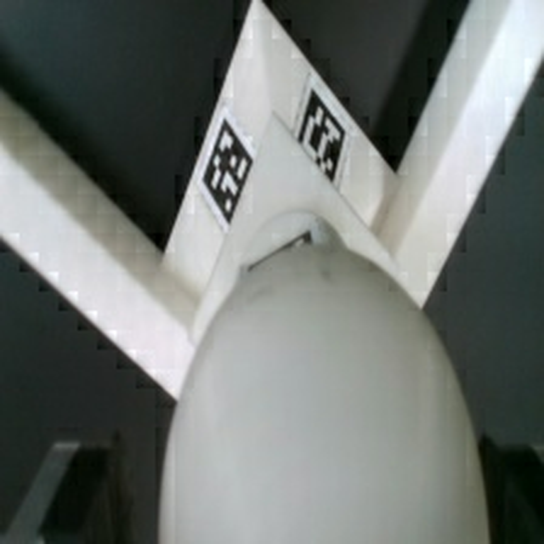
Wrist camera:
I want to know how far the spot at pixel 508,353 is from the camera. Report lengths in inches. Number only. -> 9
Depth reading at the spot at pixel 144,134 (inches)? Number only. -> 7
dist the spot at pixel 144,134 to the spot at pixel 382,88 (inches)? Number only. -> 5
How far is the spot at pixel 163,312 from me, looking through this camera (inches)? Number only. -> 7
